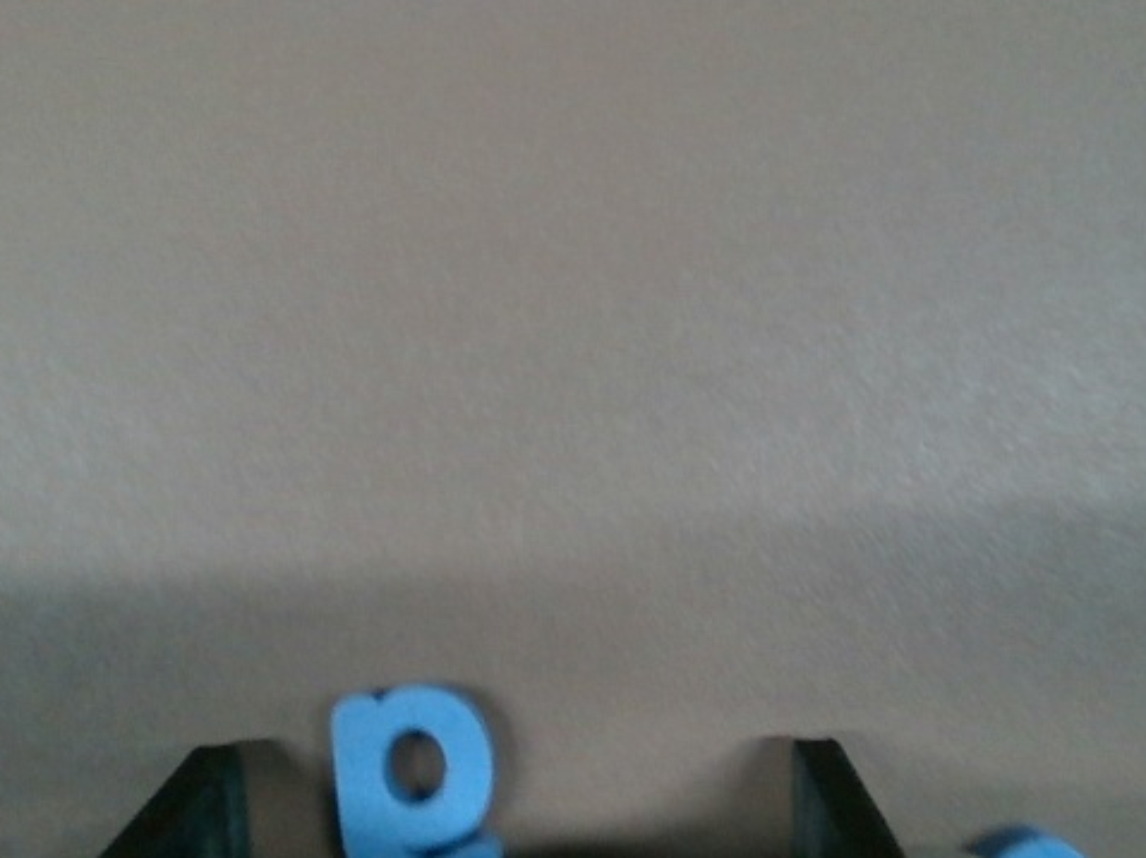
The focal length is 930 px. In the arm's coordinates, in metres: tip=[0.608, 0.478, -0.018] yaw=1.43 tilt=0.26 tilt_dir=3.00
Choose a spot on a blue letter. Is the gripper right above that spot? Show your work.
Blue letter: pixel (415, 852)
Spot straight below the gripper: (522, 756)
Error right in the image: about -0.016 m
Error up in the image: about -0.010 m
Image right, in the arm's axes = (cos(yaw), sin(yaw)) = (cos(1.43), sin(1.43)) = (0.140, 0.990)
Image up, in the arm's axes = (-sin(yaw), cos(yaw)) = (-0.990, 0.140)
Move = error right * image right + error up * image up = -0.016 * (0.140, 0.990) + (-0.010) * (-0.990, 0.140) = (0.008, -0.017) m
Target = tip + move = (0.608, 0.478) + (0.008, -0.017) = (0.616, 0.461) m
Length of the move = sqrt(0.008^2 + (-0.017)^2) = 0.019 m
Lined up (within 0.02 m)? 0.019 < 0.02, so yes
